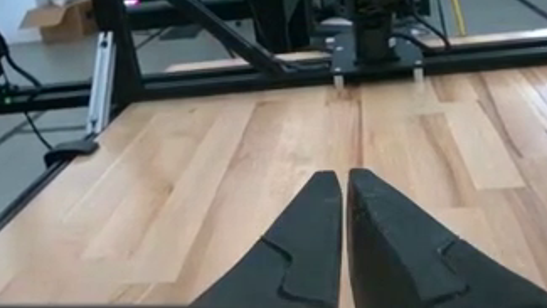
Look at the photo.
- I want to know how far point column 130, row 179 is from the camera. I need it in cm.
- 57.8 cm
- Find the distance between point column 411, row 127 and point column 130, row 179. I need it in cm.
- 30.5 cm
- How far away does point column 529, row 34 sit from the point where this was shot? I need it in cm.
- 80.2 cm
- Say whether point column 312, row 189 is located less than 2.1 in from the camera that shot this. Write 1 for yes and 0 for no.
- 0
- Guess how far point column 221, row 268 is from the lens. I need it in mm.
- 417 mm
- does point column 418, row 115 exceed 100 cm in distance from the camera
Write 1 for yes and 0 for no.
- 0
